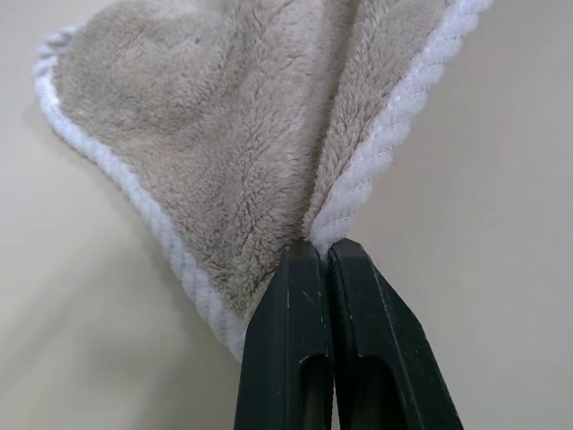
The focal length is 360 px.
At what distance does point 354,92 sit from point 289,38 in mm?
30

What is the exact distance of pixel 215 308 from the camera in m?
0.10

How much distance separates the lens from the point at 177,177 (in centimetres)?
12.3

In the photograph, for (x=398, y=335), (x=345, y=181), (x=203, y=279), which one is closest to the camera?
(x=398, y=335)

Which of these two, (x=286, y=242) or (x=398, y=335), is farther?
(x=286, y=242)

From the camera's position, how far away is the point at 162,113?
0.13 meters

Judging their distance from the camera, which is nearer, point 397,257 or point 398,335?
point 398,335

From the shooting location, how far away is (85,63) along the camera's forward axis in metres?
0.15

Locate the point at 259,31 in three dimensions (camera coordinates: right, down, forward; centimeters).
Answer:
(-0.8, -5.9, 11.1)

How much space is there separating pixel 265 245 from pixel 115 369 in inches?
2.70

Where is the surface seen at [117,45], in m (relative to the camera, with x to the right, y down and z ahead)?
(-0.070, -0.072, 0.146)

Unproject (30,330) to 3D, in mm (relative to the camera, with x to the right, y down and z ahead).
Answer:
(-96, 43, 132)

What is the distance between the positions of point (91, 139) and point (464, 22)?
0.14 m

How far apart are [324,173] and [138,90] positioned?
0.302 feet

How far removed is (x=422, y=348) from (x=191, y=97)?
0.368 feet

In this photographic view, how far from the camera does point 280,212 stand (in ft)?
0.31

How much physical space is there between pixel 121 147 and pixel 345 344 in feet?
0.39

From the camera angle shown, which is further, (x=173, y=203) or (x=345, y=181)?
(x=173, y=203)

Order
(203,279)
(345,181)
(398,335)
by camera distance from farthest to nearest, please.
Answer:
1. (203,279)
2. (345,181)
3. (398,335)

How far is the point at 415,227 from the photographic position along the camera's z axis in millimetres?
96

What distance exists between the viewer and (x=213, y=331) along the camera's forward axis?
3.96 inches

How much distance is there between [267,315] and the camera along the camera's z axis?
66 mm

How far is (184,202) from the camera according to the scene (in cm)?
11.7
